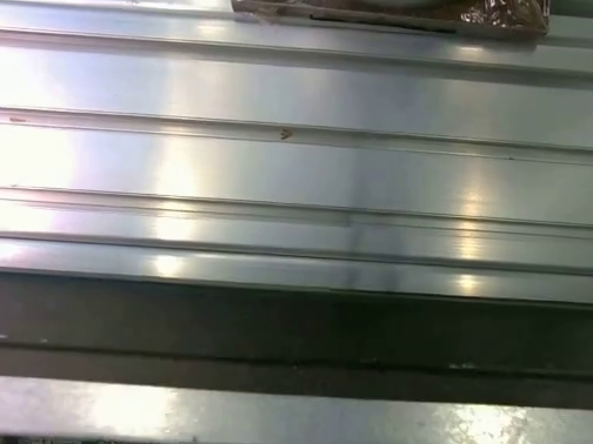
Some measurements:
Prompt: What distance is the ribbed metal table near 311,174 from the camera at?
Response: 23.6 cm

Prompt: How far does the camera sit from the point at 455,187?
Response: 23.6 cm

Prompt: Between the point at 539,91 and the ribbed metal table near 311,174, what's the distance?
Response: 12.6 cm

Prompt: depth from camera for the point at 255,277
Response: 23.2 cm

